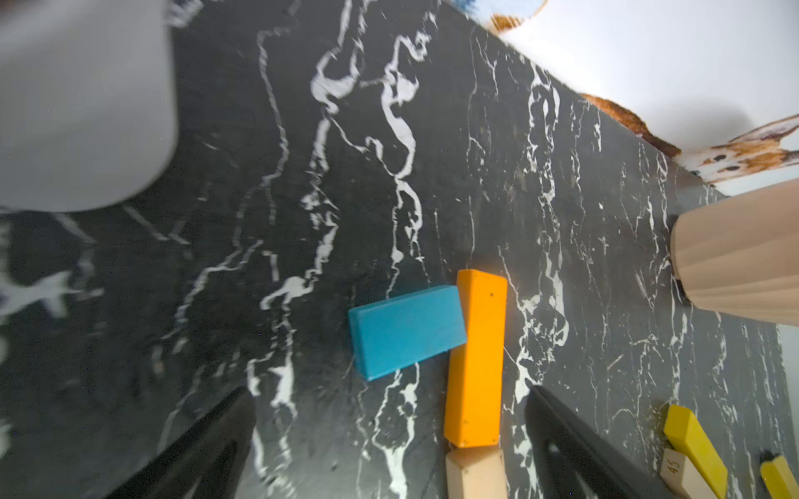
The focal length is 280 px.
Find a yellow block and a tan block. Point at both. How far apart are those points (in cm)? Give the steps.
Yellow block: pixel (475, 359), depth ≈ 15.5 cm
Tan block: pixel (475, 465), depth ≈ 14.6 cm
Gap in the image plane ≈ 4.8 cm
Depth gap = 15.5 - 14.6 = 0.9 cm
Distance = sqrt(gap in the image plane^2 + depth gap^2) = sqrt(4.8^2 + 0.9^2) = 4.9 cm
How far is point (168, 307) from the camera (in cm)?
10.8
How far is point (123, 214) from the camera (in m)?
0.106
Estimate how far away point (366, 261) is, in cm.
14.7
